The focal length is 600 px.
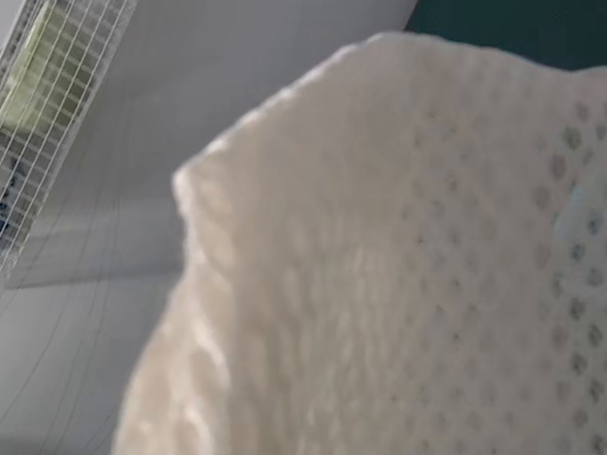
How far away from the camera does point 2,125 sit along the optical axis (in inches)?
20.61

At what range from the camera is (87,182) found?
2.256 ft

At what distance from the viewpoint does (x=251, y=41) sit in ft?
2.503

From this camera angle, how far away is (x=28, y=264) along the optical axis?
66.2 cm

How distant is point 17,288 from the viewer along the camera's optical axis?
2.158ft

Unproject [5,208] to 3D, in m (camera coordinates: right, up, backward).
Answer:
(-0.288, 0.021, -0.544)

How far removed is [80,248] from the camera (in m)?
0.691

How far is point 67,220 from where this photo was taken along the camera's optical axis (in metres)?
0.680

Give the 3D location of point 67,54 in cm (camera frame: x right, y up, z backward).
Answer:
(-22.5, 15.5, -56.0)

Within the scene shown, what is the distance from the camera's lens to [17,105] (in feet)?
1.722

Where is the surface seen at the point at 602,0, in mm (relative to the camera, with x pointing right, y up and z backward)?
(225, 164, -604)

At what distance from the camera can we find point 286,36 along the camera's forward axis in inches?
30.84
